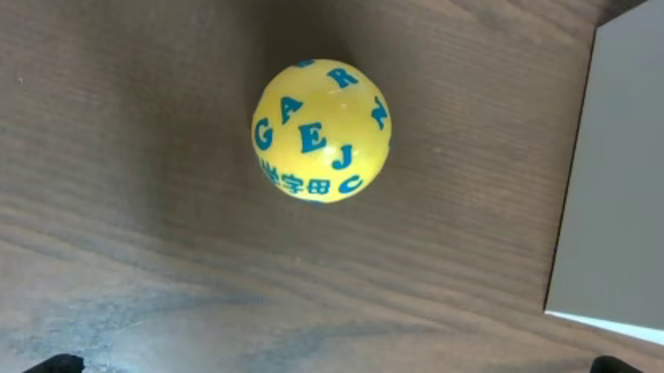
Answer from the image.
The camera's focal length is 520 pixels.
Find the depth of the spot at x=487, y=263.
=> approx. 301 millimeters
Find the depth of the spot at x=351, y=368.
=> approx. 273 millimeters
Find the depth of the spot at x=357, y=268.
=> approx. 280 millimeters
Find the depth of the spot at x=348, y=218.
=> approx. 282 millimeters
Find the depth of the spot at x=136, y=116.
=> approx. 259 millimeters
